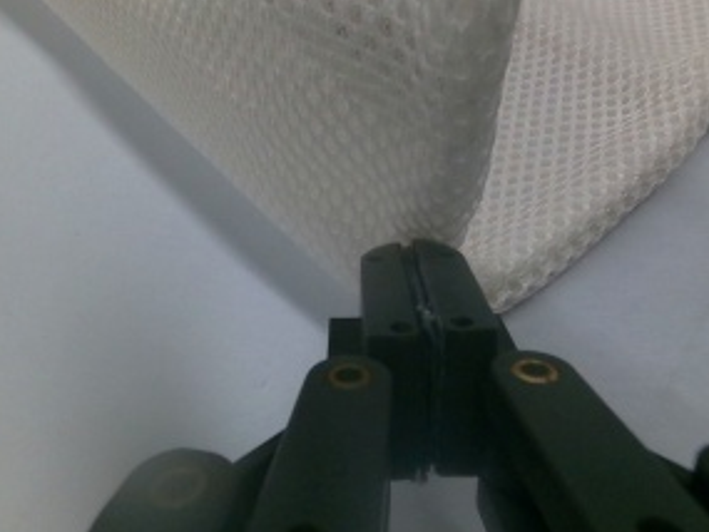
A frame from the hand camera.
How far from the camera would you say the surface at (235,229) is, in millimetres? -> 166
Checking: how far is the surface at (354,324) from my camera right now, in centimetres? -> 8.7
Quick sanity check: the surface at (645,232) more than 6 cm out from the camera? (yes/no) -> Yes.
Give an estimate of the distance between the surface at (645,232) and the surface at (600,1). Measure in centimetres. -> 10.5
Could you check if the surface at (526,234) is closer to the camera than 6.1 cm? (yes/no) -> No.
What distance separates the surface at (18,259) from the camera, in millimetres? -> 172
